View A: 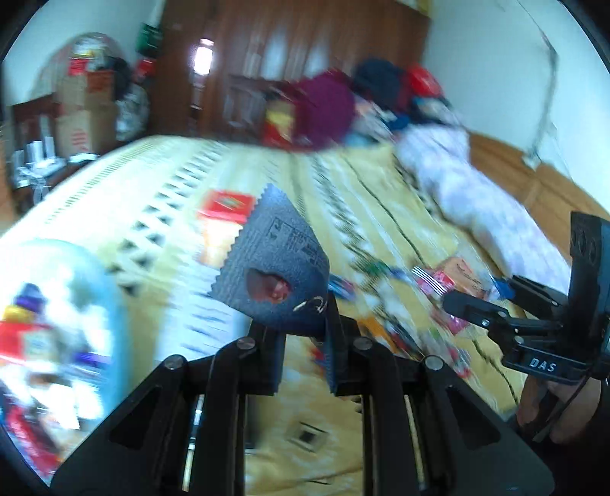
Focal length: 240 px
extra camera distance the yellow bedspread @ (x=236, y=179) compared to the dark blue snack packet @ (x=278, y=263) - 67.9 cm
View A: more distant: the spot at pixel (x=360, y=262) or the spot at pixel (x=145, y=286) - The spot at pixel (x=360, y=262)
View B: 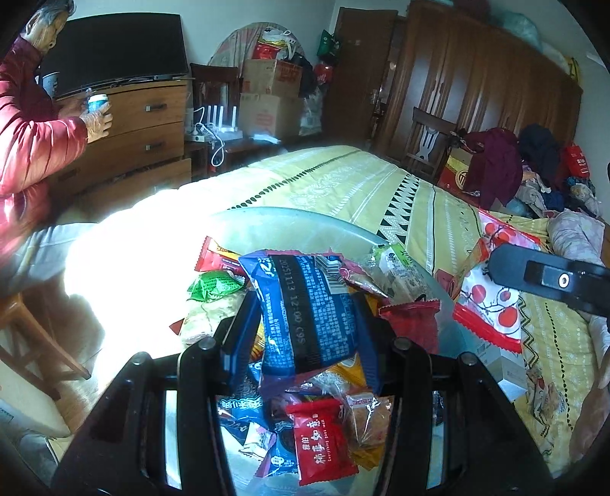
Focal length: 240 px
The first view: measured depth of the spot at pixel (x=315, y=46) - 145.7 cm
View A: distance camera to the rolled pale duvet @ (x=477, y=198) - 71.5 cm
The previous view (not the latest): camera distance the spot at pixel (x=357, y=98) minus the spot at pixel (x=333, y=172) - 37.6 cm
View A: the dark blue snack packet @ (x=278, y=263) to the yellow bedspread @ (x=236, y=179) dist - 74.4 cm
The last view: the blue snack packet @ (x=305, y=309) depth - 9.5 cm
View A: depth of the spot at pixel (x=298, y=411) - 24.2 cm
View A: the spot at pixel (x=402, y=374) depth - 6.4 cm
